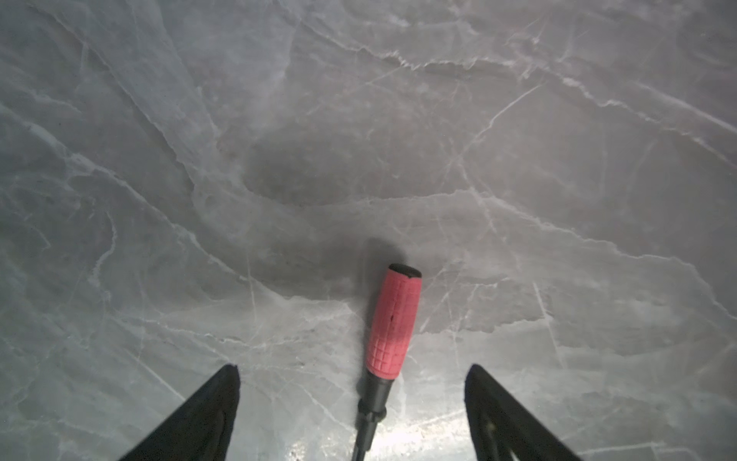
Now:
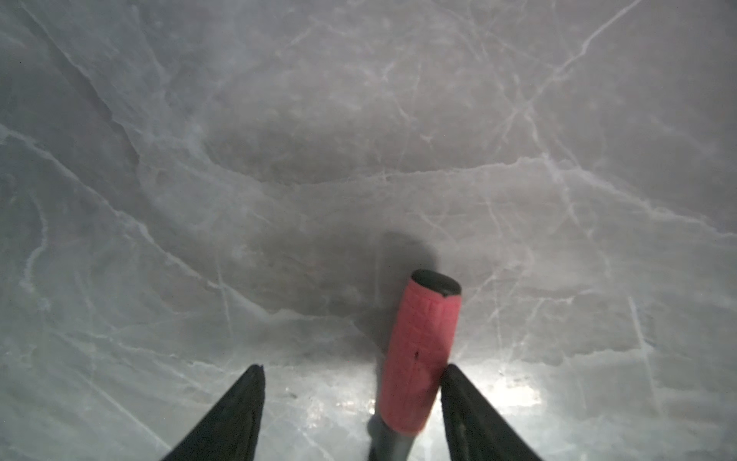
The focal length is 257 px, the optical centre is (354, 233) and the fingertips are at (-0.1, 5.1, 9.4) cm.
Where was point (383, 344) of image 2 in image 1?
[368, 320]
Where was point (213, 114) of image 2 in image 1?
[250, 158]
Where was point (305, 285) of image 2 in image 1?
[312, 277]
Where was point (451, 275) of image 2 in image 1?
[415, 267]
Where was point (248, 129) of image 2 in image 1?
[274, 168]
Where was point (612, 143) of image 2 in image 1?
[513, 181]
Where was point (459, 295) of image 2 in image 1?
[420, 278]
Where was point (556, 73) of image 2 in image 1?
[475, 138]
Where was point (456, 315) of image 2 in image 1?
[418, 292]
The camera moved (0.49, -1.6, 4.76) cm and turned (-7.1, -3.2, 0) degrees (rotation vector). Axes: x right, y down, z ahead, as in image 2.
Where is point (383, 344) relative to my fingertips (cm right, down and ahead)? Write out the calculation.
Match in image 1: (368, 320)
Lens distortion: small
With the camera's turn undone = (368, 320) rotated by (7.1, 3.2, 0) degrees = (382, 286)
Parallax in y = 286 − 344 = -58 px
Pixels from centre = 286 − 233 = 53 px
Depth = (focal length × move down − pixels from centre × move ahead) / parallax = (257 × (-1.6) − 53 × 4.76) / (-58) = (-411.2 − 252.28) / (-58) = -663.48 / (-58) = 11.4 cm
Right of the camera ≈ 1.3 cm
Down from the camera ≈ 4.6 cm
Offset = (right, down, depth) − fingertips = (1.3, 4.6, 11.4) − (-0.1, 5.1, 9.4) = (1.4, -0.5, 2.0) cm
Would the fingertips close on that exact spot? no
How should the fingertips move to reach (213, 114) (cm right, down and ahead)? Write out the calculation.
Match in image 1: (250, 158)
Lens distortion: small
With the camera's turn undone = (250, 158) rotated by (7.1, 3.2, 0) degrees = (262, 124)
Parallax in x = 262 − 213 = 49 px
Pixels from centre = 262 − 354 = -92 px
Depth = (focal length × move right − pixels from centre × move ahead) / parallax = (257 × 0.49 − (-92) × 4.76) / 49 = (125.93 − (-437.92)) / 49 = 563.85 / 49 = 11.5 cm
Right of the camera ≈ -6.3 cm
Down from the camera ≈ -5.0 cm
Offset = (right, down, depth) − fingertips = (-6.3, -5.0, 11.5) − (-0.1, 5.1, 9.4) = (-6.2, -10.1, 2.1) cm
Would the fingertips close on that exact spot? no
